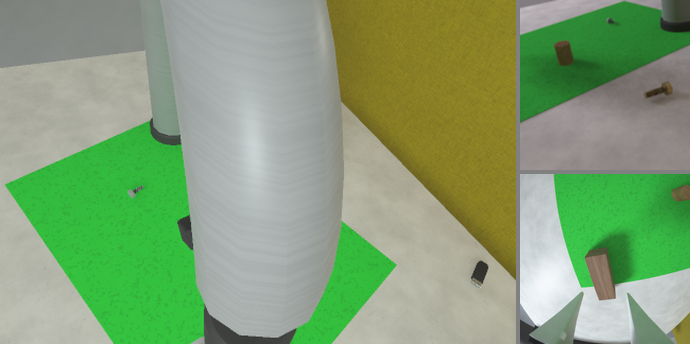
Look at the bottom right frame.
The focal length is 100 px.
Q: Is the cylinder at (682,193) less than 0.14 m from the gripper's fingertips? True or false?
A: false
